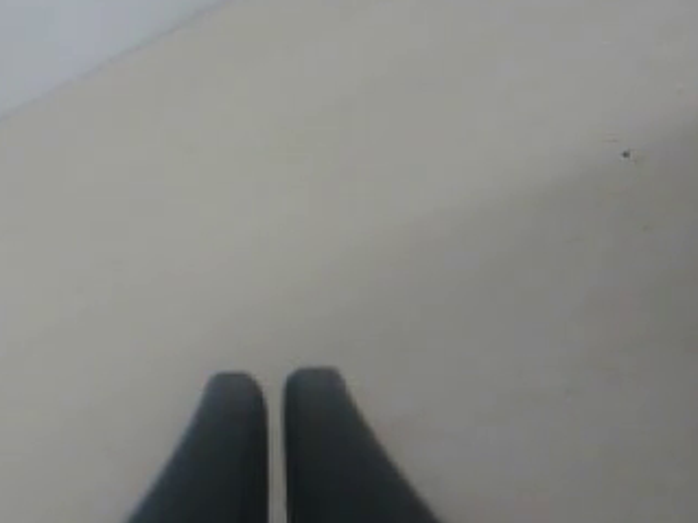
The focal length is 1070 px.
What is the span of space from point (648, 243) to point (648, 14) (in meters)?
0.125

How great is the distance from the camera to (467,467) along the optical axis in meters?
0.320

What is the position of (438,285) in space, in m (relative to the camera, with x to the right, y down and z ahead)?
(0.031, 0.008, 0.378)

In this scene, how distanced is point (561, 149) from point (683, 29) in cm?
7.0

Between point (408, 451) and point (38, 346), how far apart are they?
0.664 ft

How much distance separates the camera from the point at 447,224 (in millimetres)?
398

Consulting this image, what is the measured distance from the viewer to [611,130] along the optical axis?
1.288 feet

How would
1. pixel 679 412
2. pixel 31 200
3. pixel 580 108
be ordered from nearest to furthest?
pixel 679 412 < pixel 580 108 < pixel 31 200

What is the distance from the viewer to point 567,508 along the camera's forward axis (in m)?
0.298

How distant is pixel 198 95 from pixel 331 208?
16.0 centimetres

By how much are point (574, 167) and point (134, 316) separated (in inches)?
7.41

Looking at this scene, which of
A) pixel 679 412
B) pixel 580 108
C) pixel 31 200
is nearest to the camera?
pixel 679 412

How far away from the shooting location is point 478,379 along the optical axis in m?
0.341

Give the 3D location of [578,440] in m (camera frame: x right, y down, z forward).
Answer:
(0.063, 0.049, 0.310)

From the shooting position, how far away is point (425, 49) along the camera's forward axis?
488 mm

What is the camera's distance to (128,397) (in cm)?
41.3

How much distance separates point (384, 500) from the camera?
0.308 ft

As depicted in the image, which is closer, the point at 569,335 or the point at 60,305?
the point at 569,335

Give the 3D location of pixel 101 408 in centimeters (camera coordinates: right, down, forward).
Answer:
(-9.5, 5.6, 41.5)

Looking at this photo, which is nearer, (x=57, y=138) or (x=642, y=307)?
(x=642, y=307)

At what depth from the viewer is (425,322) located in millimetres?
368

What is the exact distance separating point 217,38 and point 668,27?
0.270m

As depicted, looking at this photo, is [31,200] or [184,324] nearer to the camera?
[184,324]
